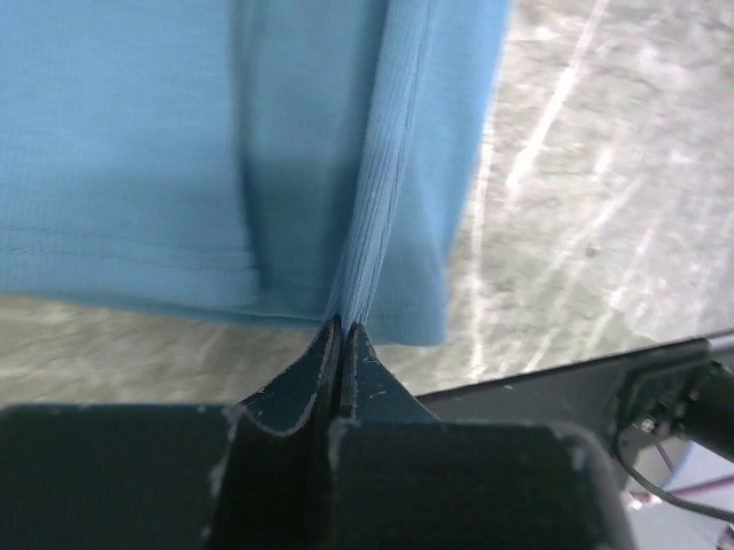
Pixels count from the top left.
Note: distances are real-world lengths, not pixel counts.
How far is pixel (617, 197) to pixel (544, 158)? 69 mm
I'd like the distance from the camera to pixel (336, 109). Its depth is about 153 mm.
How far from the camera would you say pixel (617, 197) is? The depth is 251 mm.
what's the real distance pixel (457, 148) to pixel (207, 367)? ~129 mm
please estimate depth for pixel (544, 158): About 214 mm.
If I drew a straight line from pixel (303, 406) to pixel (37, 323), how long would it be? roughly 102 mm
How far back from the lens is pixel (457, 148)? About 182 mm.
